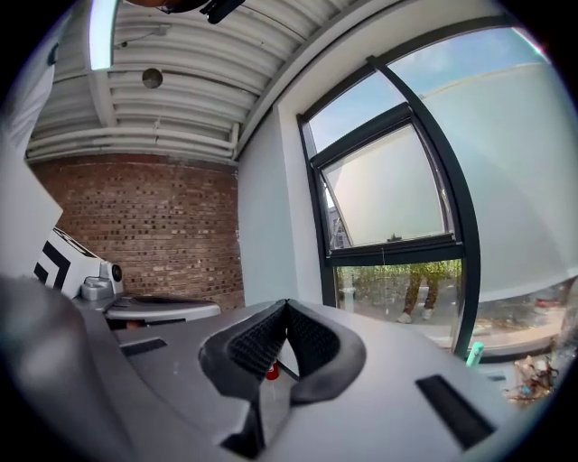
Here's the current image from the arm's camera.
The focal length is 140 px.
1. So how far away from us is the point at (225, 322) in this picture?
0.07 metres
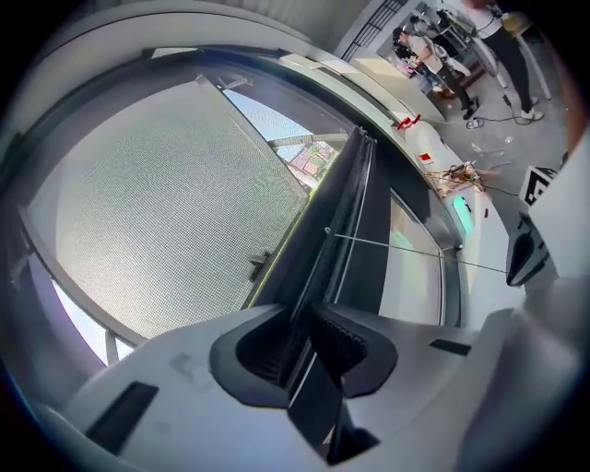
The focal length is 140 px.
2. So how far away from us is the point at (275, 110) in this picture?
0.41 metres
